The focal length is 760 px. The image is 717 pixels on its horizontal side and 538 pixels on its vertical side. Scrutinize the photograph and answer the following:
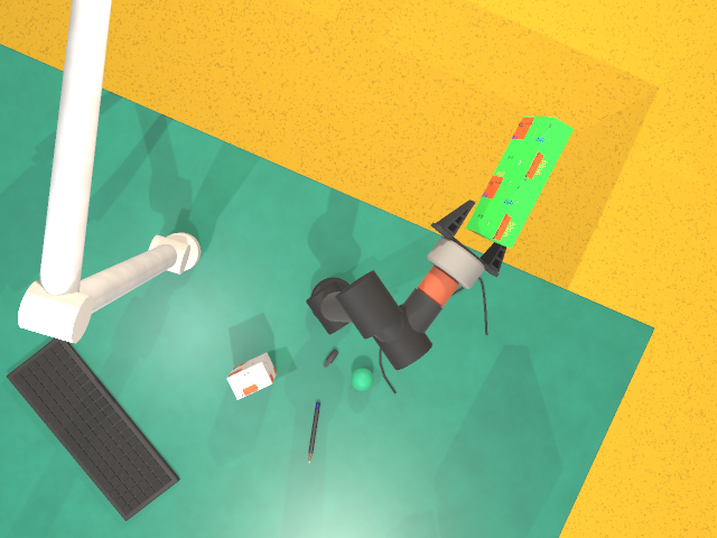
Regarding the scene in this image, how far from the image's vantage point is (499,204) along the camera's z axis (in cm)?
108.9

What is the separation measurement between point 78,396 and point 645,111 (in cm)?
169.0

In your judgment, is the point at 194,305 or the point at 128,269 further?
the point at 194,305

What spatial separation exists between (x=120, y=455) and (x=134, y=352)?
19.7 centimetres

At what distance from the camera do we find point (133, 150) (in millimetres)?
1428

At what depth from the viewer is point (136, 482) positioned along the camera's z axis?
1460 millimetres

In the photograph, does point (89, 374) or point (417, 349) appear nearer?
point (417, 349)

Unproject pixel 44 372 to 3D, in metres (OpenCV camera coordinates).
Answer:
(-0.591, 0.195, 1.438)

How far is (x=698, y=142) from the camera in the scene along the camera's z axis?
2.20 metres

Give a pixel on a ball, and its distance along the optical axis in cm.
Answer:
[362, 379], 142.6 cm

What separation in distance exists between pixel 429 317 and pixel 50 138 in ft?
2.67

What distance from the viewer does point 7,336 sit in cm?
144.9

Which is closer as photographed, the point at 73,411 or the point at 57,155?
the point at 57,155

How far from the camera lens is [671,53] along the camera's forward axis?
2.18m

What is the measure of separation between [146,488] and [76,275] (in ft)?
2.48

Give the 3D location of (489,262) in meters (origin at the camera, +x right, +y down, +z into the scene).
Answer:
(0.189, -0.009, 1.107)

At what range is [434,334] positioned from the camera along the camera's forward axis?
146.5 cm

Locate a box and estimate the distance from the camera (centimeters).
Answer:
(252, 376), 136.6 centimeters

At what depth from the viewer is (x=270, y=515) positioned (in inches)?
58.45

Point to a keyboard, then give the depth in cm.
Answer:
(93, 427), 144.8 cm
